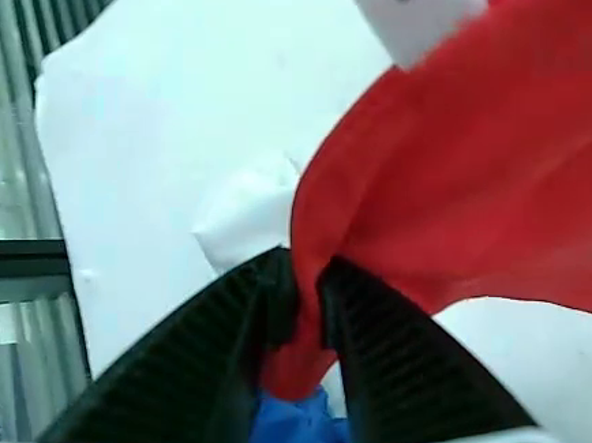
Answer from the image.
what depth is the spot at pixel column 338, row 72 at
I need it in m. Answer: It's 0.406 m away.
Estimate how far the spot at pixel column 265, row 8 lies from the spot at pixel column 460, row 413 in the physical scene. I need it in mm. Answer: It's about 410 mm.
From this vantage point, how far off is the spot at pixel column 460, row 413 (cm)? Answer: 8.6 cm, roughly.
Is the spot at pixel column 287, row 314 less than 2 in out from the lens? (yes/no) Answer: No.
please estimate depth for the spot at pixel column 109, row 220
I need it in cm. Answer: It's roughly 55.3 cm from the lens.
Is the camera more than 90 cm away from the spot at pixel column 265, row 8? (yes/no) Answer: No.
